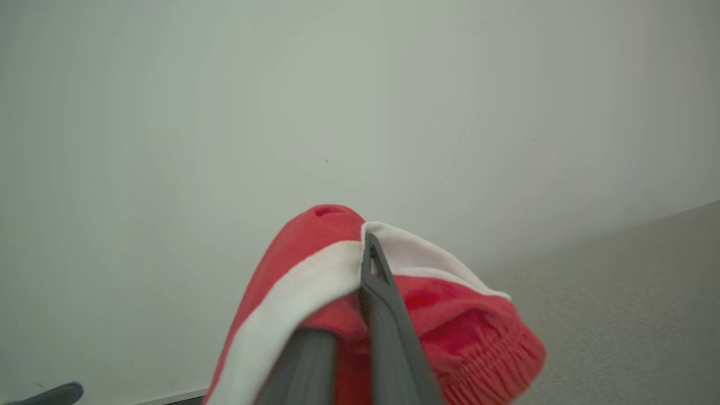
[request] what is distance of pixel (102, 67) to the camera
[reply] 54 cm
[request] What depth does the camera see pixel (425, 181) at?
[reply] 70 cm
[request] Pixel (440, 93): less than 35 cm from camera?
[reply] nope
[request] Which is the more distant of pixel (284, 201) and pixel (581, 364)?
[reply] pixel (284, 201)
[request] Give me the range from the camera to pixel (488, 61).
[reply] 64 cm
